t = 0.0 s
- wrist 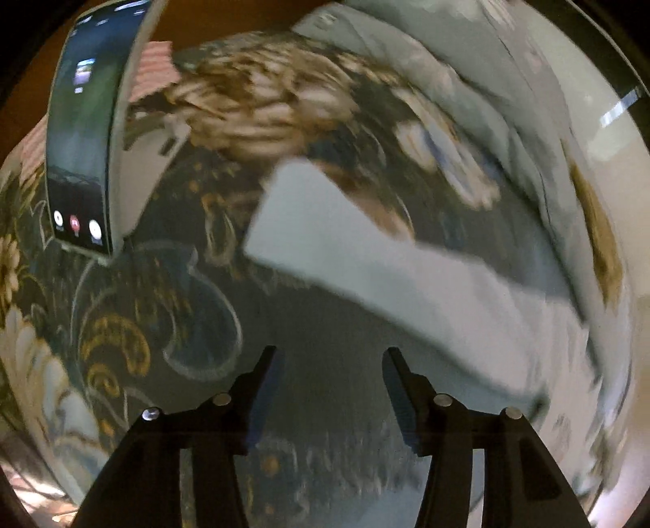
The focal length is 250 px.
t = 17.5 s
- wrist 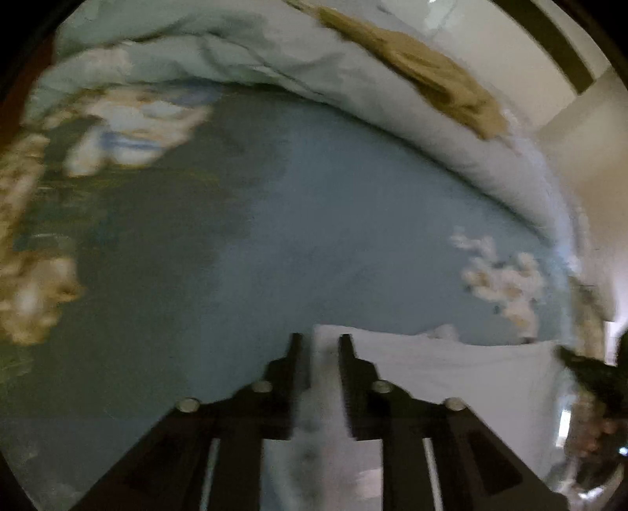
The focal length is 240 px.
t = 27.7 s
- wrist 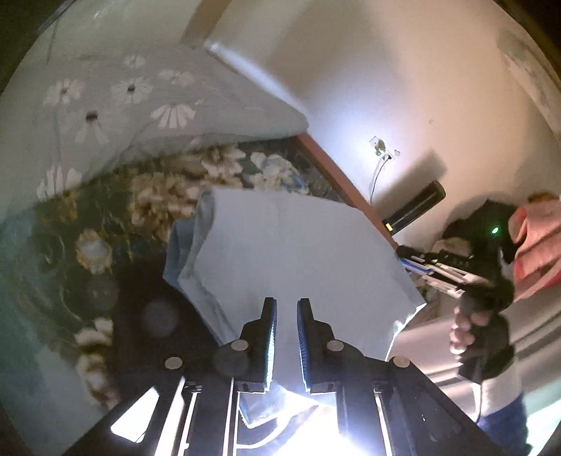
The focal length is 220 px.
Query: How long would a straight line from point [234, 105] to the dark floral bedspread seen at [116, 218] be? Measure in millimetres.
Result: 490mm
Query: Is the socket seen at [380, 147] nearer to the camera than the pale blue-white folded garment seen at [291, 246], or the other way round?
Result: The pale blue-white folded garment
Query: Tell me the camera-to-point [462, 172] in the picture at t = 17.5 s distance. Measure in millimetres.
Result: 243mm
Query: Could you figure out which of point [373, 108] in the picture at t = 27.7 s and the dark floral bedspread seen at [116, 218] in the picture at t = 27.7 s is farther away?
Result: Point [373, 108] in the picture at t = 27.7 s
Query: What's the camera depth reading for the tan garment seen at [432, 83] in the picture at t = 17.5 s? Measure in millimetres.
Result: 186mm
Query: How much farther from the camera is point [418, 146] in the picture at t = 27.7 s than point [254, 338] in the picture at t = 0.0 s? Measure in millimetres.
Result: 1076mm
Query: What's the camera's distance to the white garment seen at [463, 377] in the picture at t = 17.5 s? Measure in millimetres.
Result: 176mm
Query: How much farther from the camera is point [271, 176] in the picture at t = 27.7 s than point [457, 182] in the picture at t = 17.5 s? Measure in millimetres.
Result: 283mm
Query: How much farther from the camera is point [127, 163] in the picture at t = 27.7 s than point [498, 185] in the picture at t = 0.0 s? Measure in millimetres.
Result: 69mm
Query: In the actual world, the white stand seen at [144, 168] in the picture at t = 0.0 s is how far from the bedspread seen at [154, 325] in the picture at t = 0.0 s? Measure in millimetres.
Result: 124mm
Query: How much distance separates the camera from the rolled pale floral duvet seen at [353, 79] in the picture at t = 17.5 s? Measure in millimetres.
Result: 182mm
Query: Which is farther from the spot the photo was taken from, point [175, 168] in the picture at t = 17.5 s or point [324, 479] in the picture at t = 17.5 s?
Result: Point [175, 168] in the picture at t = 17.5 s
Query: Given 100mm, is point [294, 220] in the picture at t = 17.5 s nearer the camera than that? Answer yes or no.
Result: No
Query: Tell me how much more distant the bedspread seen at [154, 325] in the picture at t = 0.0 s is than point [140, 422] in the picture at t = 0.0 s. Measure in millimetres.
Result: 68mm
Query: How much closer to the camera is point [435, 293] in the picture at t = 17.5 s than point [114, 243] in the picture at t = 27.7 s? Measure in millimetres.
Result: 74mm
